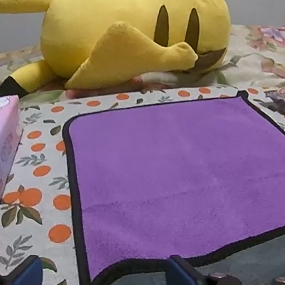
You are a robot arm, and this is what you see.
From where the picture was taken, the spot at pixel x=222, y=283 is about 9 cm away.
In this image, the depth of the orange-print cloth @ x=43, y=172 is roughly 32 cm.
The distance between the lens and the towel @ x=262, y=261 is 20 cm.
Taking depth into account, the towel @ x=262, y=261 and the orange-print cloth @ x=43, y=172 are 25 cm apart.
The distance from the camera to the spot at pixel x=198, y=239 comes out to 24 cm.
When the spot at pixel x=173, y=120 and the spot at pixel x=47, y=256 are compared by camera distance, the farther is the spot at pixel x=173, y=120.
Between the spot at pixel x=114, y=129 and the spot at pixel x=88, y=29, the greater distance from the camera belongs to the spot at pixel x=88, y=29.
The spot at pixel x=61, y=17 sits 49 cm from the camera.
